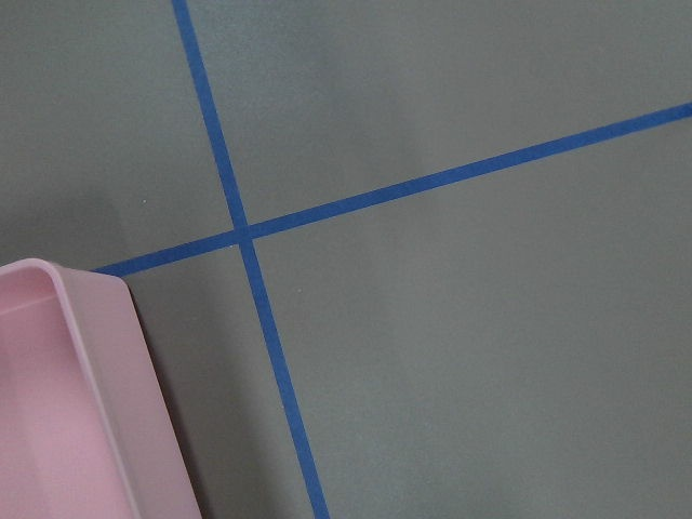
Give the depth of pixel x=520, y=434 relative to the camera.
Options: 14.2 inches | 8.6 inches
14.2 inches

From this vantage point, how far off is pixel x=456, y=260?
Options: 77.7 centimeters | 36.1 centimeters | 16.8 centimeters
36.1 centimeters

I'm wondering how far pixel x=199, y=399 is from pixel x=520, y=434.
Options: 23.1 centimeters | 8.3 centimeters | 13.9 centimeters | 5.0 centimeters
23.1 centimeters

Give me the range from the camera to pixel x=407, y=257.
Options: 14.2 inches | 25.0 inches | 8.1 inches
14.2 inches

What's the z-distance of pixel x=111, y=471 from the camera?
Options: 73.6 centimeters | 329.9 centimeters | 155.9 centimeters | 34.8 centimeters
34.8 centimeters

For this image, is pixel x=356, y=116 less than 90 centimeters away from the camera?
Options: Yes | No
Yes

